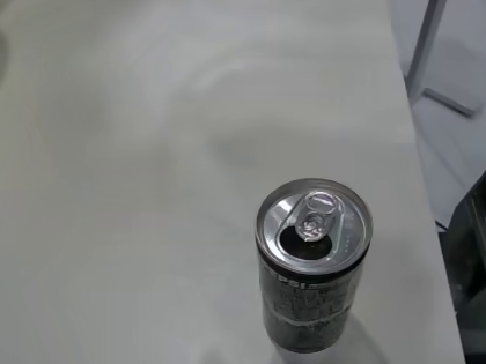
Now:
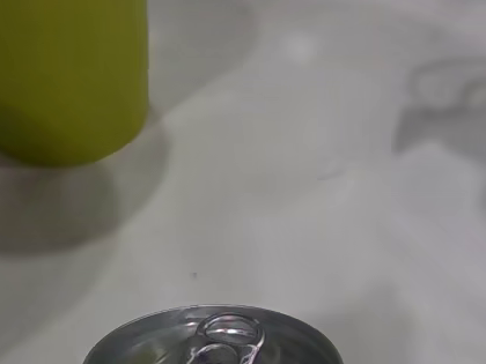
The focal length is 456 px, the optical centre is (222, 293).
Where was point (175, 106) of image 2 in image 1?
[1, 11]
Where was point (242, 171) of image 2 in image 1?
[70, 32]
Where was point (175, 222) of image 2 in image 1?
[27, 85]
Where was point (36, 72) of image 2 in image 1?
out of view
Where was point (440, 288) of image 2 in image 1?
[249, 45]
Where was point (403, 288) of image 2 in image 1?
[219, 56]
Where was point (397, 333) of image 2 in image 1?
[222, 85]
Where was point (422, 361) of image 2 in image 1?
[247, 94]
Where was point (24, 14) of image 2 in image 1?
out of view
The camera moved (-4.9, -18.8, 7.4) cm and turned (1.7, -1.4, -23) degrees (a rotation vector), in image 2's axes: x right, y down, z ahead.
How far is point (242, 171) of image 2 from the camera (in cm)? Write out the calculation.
In image 1: (70, 32)
Lens distortion: small
Without the rotation = (70, 32) rotated by (-1.7, 1.4, 23) degrees = (193, 15)
Parallax in y = 15 − 171 = -156 px
Pixels from centre = 15 − 293 = -278 px
Depth = (focal length × move down − pixels from centre × move ahead) ÷ parallax = (456 × (-18.8) − (-278) × 7.4) ÷ (-156) = (-8572.8 − (-2057.2)) ÷ (-156) = -6515.6 ÷ (-156) = 41.8 cm
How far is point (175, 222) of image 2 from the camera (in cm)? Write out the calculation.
In image 1: (27, 85)
Lens distortion: small
Without the rotation = (27, 85) rotated by (-1.7, 1.4, 23) degrees = (134, 47)
Parallax in y = 47 − 222 = -175 px
Pixels from centre = 47 − 293 = -246 px
Depth = (focal length × move down − pixels from centre × move ahead) ÷ parallax = (456 × (-18.8) − (-246) × 7.4) ÷ (-175) = (-8572.8 − (-1820.4)) ÷ (-175) = -6752.4 ÷ (-175) = 38.6 cm
